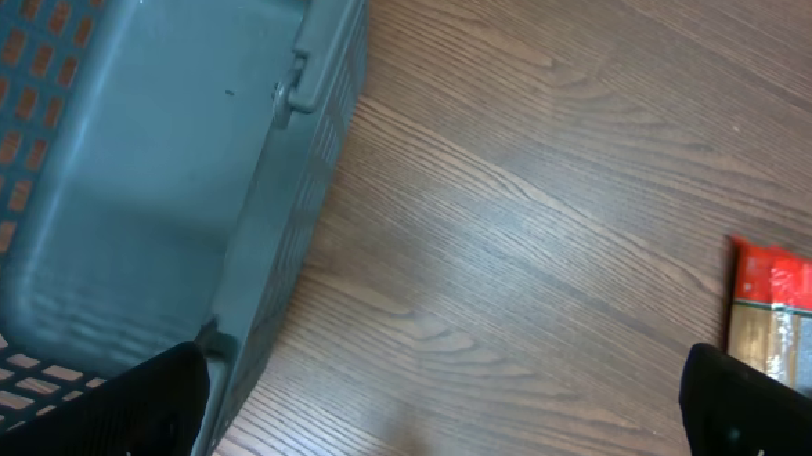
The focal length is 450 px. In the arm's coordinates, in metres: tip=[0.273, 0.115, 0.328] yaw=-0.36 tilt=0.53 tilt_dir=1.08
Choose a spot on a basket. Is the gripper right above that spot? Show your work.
Basket: pixel (179, 65)
Going straight down, the gripper lands at: (409, 268)
Offset right in the image ≈ -0.216 m
Offset up in the image ≈ 0.186 m
Image right, in the arm's axes = (cos(yaw), sin(yaw)) = (cos(-0.36), sin(-0.36)) = (0.936, -0.352)
Image up, in the arm's axes = (-sin(yaw), cos(yaw)) = (0.352, 0.936)
Move = offset right · image right + offset up · image up = -0.216 · (0.936, -0.352) + 0.186 · (0.352, 0.936) = (-0.137, 0.250) m
Goal = tip + move = (0.273, 0.115) + (-0.137, 0.250) = (0.136, 0.365) m
Distance to move = √((-0.137)² + 0.250²) = 0.285 m
Lined up (within 0.02 m)? 0.285 ≥ 0.02, so no
